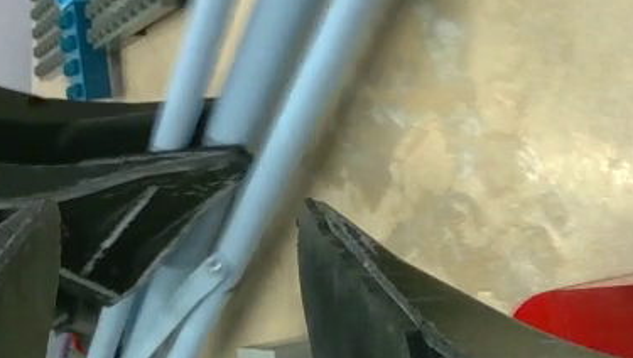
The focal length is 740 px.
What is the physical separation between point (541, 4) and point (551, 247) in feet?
0.20

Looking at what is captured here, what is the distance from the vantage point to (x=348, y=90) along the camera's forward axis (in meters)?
0.26

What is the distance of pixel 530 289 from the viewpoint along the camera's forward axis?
204 mm

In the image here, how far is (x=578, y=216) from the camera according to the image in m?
0.19

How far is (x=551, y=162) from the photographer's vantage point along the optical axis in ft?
0.64

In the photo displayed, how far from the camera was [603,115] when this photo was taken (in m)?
0.18

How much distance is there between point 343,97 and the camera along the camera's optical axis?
264 millimetres

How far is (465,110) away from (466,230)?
0.03 metres

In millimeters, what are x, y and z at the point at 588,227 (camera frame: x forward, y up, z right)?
(188, -11, 62)

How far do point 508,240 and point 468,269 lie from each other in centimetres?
1.9

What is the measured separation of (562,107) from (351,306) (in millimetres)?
102

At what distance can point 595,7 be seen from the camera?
179 mm

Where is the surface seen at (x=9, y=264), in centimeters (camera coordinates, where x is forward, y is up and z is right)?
(10.4, -1.3, -4.6)

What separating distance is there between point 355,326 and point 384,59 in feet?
0.48

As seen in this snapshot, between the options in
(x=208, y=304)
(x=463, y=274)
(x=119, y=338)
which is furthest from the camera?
(x=119, y=338)

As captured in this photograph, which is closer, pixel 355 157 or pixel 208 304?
pixel 355 157

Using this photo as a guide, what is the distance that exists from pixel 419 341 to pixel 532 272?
4.97 inches

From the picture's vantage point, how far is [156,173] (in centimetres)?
25.8

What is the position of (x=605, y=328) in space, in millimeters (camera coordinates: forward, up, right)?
(149, -27, 52)

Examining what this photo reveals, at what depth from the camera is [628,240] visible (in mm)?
179

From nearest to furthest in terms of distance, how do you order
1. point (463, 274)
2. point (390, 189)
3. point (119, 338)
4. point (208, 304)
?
point (463, 274) → point (390, 189) → point (208, 304) → point (119, 338)

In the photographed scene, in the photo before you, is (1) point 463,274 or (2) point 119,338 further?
(2) point 119,338

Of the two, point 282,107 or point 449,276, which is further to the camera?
point 282,107
